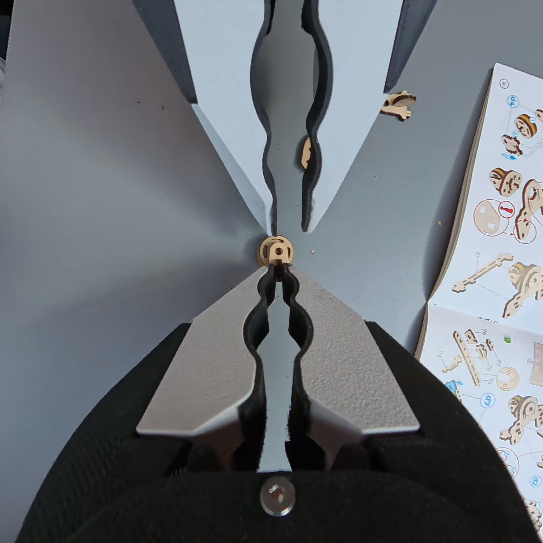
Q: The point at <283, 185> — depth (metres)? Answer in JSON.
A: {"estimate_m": 0.177}
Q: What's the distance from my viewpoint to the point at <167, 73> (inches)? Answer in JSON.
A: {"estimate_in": 7.0}
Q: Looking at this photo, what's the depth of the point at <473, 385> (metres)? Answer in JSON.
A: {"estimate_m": 0.169}
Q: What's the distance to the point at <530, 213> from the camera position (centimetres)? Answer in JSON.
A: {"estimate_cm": 17.0}
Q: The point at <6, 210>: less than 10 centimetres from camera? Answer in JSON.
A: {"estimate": false}
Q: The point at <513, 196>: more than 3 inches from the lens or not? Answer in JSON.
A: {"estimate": true}
